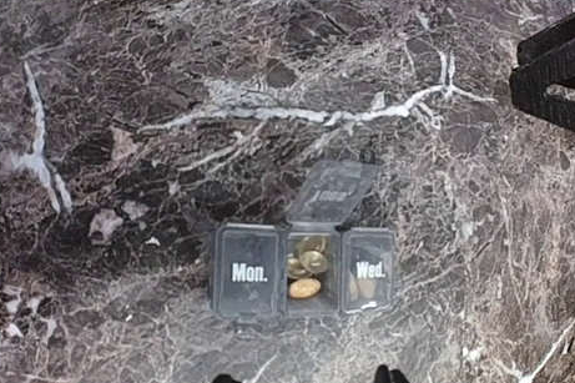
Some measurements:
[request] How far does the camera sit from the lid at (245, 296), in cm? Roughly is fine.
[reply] Approximately 17 cm
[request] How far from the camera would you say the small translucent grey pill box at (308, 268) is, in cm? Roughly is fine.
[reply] Approximately 19 cm
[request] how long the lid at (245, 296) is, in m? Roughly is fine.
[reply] Approximately 0.04 m
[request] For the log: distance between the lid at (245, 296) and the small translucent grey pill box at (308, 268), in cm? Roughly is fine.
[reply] Approximately 4 cm
